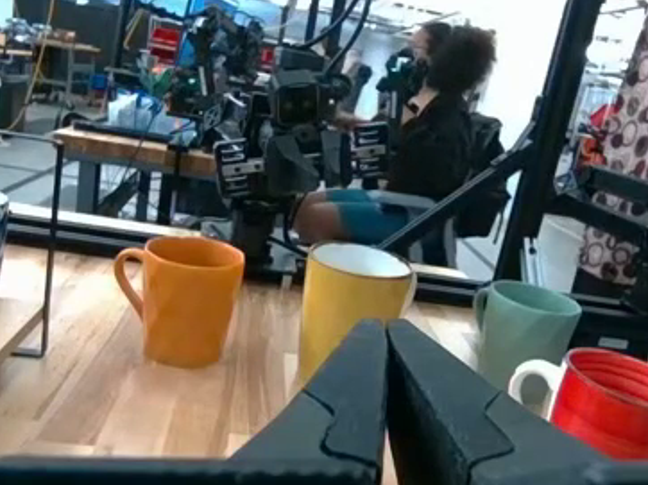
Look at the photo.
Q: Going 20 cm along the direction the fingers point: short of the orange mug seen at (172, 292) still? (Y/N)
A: Y
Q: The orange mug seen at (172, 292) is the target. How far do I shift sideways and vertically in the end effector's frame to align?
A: 14.9 cm to the left, then 14.8 cm down
